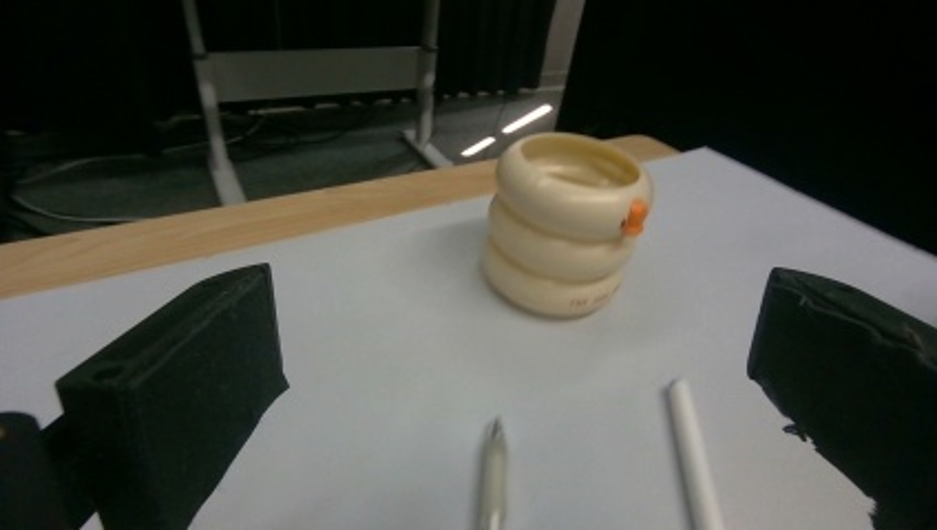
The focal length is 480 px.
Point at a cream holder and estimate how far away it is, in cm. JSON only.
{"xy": [571, 204], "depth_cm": 27.9}
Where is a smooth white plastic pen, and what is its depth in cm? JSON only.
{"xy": [695, 462], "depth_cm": 25.3}
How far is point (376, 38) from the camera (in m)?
1.859
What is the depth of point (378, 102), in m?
2.279
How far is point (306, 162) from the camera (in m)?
1.753
